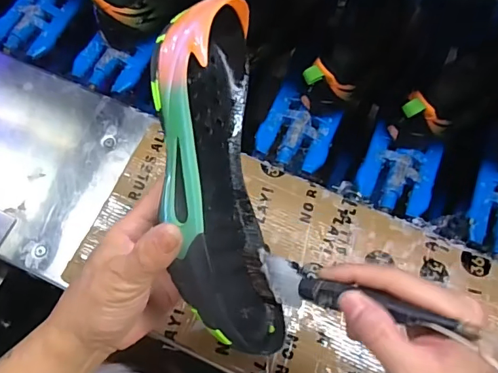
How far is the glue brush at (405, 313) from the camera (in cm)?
30.4
